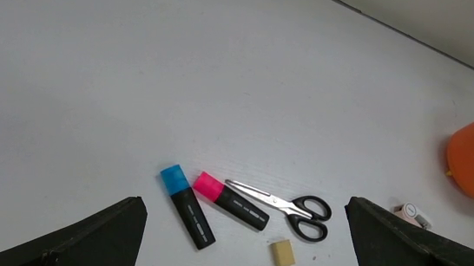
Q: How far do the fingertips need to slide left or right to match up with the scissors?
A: right: 2.1 inches
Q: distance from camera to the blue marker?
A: 15.7 inches
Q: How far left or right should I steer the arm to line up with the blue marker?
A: left: 3.3 inches
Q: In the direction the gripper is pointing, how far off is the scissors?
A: 6.5 inches
